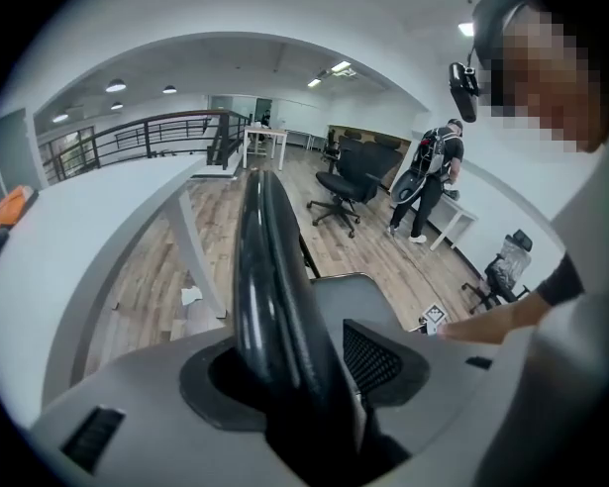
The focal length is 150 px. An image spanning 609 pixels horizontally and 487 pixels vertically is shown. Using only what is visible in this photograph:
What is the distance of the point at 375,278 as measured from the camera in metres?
1.17

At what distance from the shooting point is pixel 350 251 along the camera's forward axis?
1.36 m

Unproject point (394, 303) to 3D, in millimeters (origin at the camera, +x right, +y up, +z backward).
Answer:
(699, -462, -1009)

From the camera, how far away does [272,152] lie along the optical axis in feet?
11.87

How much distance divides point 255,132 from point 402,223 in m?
3.05

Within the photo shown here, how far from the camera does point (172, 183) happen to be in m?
0.18

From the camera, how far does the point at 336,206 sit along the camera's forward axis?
1.67 m

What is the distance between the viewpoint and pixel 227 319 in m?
0.71

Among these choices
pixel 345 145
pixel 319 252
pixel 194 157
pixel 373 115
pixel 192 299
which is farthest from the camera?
pixel 373 115

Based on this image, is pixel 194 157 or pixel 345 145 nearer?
pixel 194 157

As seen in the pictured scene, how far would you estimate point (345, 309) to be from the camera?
46.9cm

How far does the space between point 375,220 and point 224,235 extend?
6.395ft

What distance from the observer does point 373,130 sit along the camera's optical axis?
3700 millimetres

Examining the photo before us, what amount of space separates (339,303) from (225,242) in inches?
40.17

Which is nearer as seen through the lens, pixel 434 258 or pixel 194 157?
pixel 194 157

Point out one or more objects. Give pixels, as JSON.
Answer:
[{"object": "person", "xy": [435, 179]}]

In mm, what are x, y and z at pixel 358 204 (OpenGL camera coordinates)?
(903, 653, -2366)

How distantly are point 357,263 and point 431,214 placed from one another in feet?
8.69
